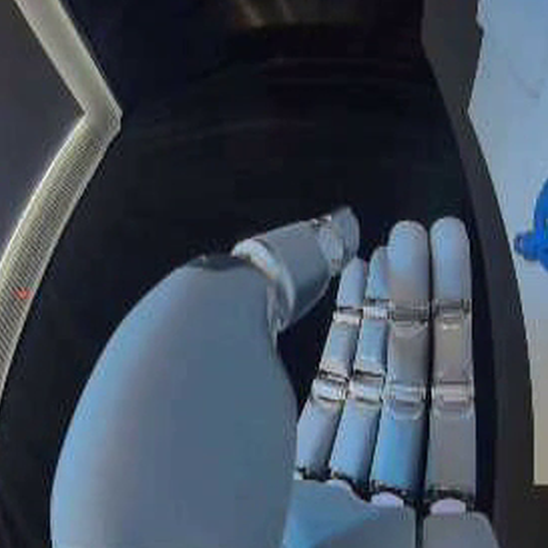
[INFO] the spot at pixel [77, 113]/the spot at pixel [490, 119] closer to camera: the spot at pixel [490, 119]
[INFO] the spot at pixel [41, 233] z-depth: 44.1 in
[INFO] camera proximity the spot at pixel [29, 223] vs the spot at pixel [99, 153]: the spot at pixel [29, 223]
